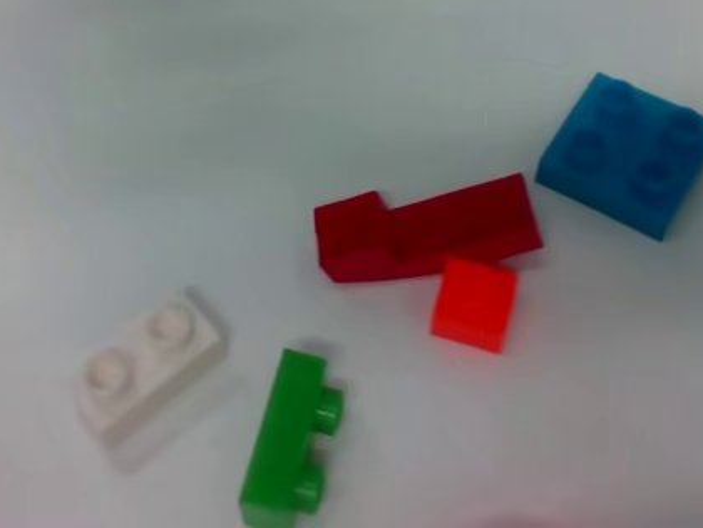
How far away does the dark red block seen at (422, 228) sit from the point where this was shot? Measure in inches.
8.9 in.
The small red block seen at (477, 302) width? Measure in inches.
0.6 in.
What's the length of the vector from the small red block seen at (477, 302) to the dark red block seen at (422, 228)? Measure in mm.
21 mm.
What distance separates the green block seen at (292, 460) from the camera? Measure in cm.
19.2 cm.
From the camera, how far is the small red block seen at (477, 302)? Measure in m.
0.216 m.
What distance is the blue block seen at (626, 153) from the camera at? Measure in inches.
9.2 in.
